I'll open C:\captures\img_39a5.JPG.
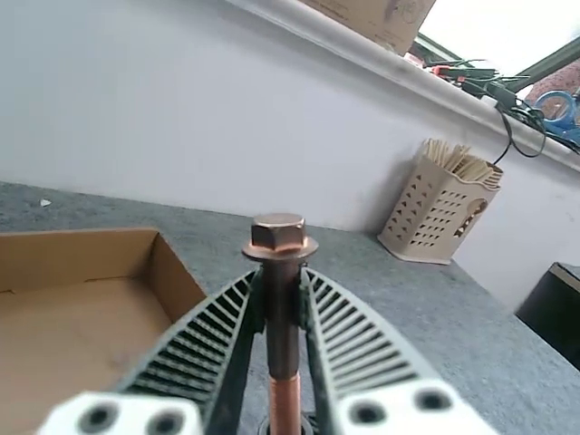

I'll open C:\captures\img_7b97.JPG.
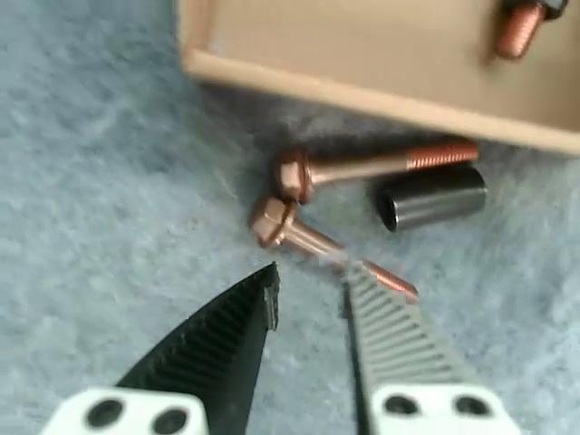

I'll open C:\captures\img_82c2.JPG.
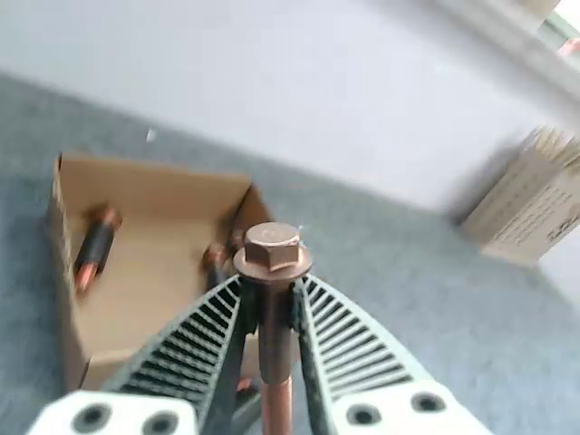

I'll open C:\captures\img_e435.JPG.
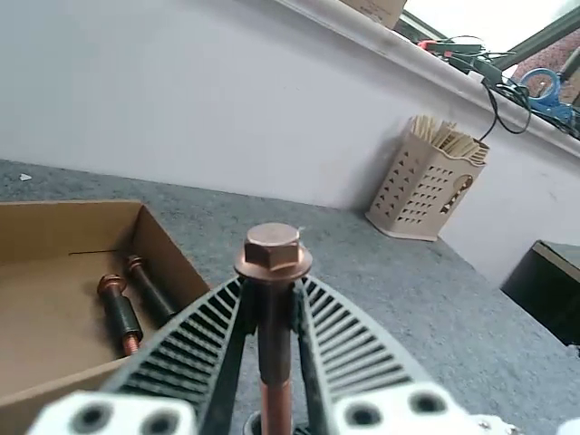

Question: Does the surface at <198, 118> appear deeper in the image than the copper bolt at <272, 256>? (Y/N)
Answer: Y

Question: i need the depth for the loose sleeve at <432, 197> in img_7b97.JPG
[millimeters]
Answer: 150 mm

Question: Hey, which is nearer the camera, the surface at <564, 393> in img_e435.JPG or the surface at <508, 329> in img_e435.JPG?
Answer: The surface at <564, 393> in img_e435.JPG

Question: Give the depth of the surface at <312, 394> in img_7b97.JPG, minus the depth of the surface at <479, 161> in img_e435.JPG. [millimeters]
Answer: -441 mm

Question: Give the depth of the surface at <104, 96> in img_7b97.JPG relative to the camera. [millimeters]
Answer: 137 mm

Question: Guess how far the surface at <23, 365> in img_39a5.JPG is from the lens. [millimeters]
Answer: 255 mm

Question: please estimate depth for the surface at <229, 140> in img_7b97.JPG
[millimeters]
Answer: 146 mm

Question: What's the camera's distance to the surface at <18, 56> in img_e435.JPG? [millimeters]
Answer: 363 mm

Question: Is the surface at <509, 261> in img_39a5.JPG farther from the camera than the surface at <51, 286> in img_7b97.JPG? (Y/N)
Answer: Y

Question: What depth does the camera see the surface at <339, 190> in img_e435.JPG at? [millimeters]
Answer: 635 mm

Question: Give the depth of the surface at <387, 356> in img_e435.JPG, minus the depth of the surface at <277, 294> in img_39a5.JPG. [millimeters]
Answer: -23 mm

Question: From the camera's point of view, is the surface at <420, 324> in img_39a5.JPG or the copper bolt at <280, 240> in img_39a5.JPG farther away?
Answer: The surface at <420, 324> in img_39a5.JPG

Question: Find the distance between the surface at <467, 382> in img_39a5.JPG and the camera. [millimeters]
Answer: 438 mm

